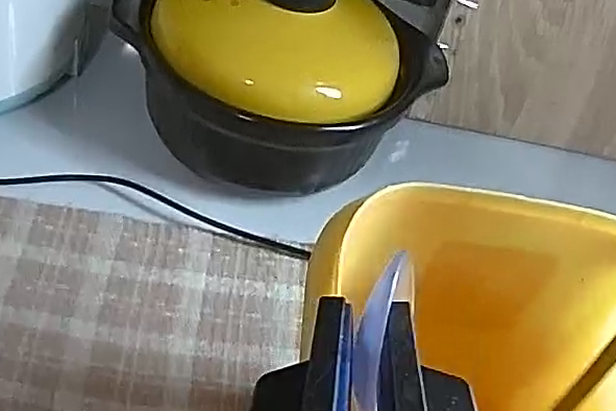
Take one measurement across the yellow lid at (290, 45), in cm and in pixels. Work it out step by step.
Actual size ≈ 14.0 cm
Opposite edges: (154, 5), (396, 77)
Size in the image = √((396 − 154)² + (77 − 5)²) = 252 px
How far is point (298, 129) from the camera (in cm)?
31.5
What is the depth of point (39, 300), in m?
0.28
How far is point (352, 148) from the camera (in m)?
0.35
